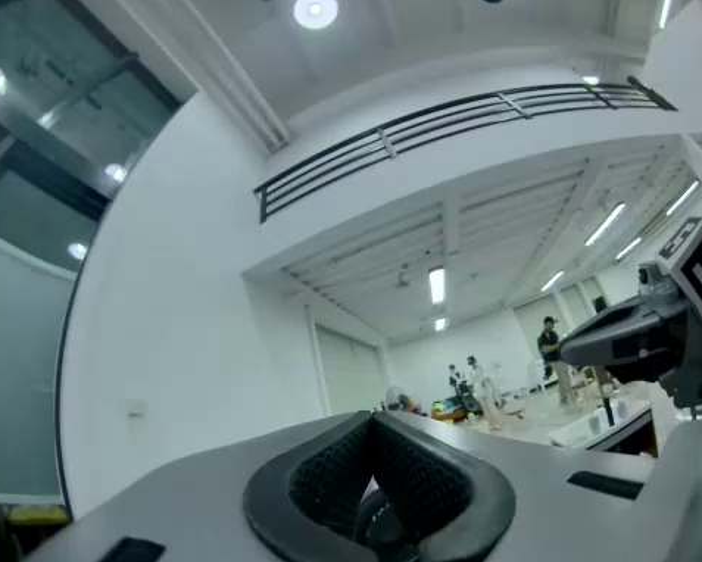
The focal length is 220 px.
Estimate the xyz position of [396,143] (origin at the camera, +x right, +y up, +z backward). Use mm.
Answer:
(463, 1472, -2166)

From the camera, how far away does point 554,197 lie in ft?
7.25

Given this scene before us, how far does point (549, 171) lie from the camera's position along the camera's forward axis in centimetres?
184.7

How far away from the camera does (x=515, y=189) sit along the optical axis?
2.07 metres

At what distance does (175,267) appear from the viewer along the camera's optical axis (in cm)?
136.1

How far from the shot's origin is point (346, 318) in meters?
4.01

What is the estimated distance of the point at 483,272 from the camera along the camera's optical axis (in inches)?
149.59

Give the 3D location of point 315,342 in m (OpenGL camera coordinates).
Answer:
(-0.464, -0.789, -2.799)

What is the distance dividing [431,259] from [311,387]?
2.34 m

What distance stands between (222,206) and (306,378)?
6.698 feet

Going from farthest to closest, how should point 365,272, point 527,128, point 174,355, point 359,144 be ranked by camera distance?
1. point 365,272
2. point 359,144
3. point 527,128
4. point 174,355

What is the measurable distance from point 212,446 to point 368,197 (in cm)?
210.1

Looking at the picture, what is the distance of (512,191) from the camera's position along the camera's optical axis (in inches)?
82.81

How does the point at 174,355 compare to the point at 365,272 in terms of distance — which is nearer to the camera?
the point at 174,355

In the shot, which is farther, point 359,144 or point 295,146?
point 295,146

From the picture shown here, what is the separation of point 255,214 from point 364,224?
153.7cm

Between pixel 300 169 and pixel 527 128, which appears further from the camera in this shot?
pixel 300 169

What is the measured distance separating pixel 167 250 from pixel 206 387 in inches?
38.22

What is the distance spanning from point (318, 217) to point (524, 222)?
9.297 feet

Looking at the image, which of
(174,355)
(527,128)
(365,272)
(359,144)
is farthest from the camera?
(365,272)

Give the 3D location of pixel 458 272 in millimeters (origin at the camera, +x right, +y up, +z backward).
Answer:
(1854, 164, -3609)

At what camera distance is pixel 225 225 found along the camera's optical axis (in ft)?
6.70

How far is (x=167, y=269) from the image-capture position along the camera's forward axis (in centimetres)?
128.4
